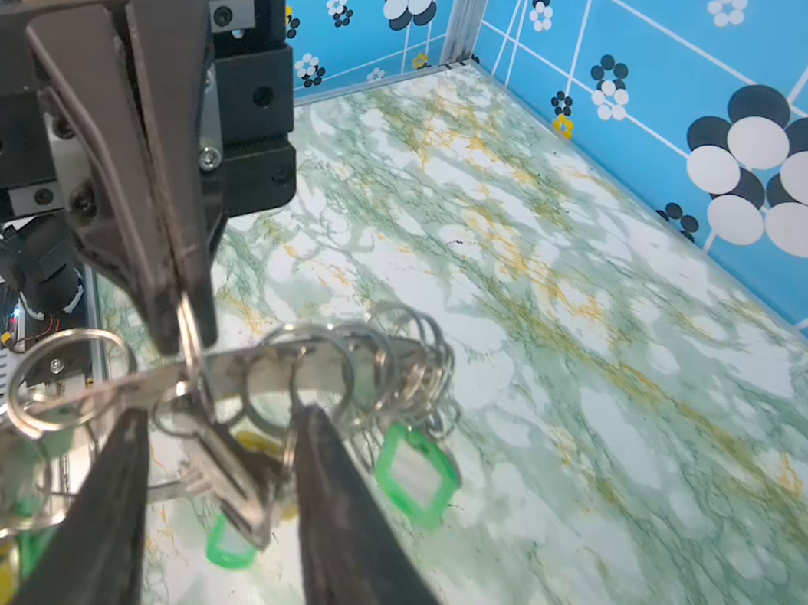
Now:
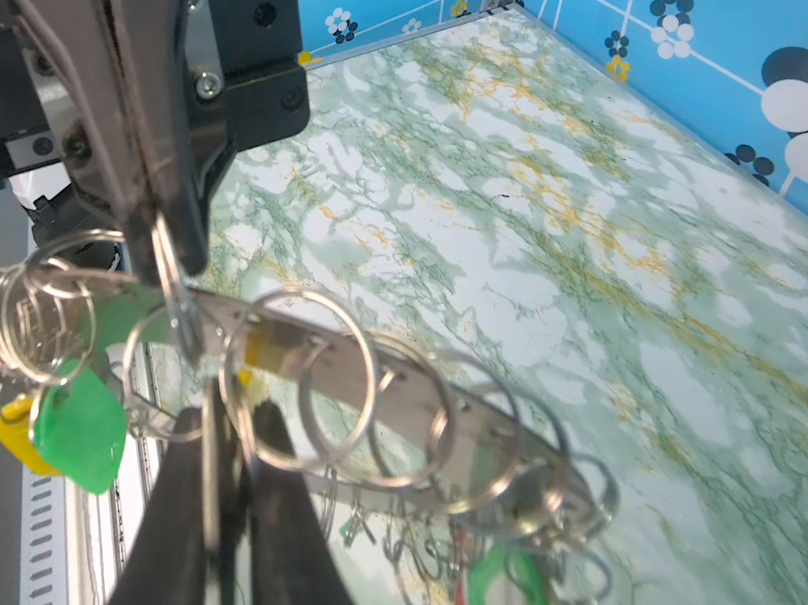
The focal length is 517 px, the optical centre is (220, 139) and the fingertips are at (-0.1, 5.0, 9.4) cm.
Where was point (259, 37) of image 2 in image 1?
[257, 115]
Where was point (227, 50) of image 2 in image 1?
[228, 126]
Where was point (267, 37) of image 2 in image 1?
[263, 116]
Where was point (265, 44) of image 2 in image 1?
[262, 122]
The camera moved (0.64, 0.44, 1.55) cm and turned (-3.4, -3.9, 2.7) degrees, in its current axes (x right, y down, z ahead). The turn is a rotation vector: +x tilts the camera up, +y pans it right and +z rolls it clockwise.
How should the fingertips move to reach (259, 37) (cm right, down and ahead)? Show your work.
In image 1: (257, 115)
Lens distortion: small, but non-square pixels can throw off triangulation
Depth ≈ 14.8 cm
Right of the camera = (x − centre x) × depth ÷ focal length = (259 − 220) × 14.8 ÷ 517 = 1.1 cm
Down from the camera = (y − centre y) × depth ÷ focal length = (37 − 139) × 14.8 ÷ 517 = -2.9 cm
From the fingertips = (right, down, depth) − fingertips = (1.1, -2.9, 14.8) − (-0.1, 5.0, 9.4) = (1.2, -7.9, 5.4) cm
Between the fingers? no
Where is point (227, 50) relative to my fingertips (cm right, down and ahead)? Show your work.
In image 1: (228, 126)
Lens distortion: small, but non-square pixels can throw off triangulation
Depth ≈ 14.6 cm
Right of the camera = (x − centre x) × depth ÷ focal length = (227 − 220) × 14.6 ÷ 517 = 0.2 cm
Down from the camera = (y − centre y) × depth ÷ focal length = (50 − 139) × 14.6 ÷ 517 = -2.5 cm
From the fingertips = (right, down, depth) − fingertips = (0.2, -2.5, 14.6) − (-0.1, 5.0, 9.4) = (0.3, -7.5, 5.2) cm
Between the fingers? no
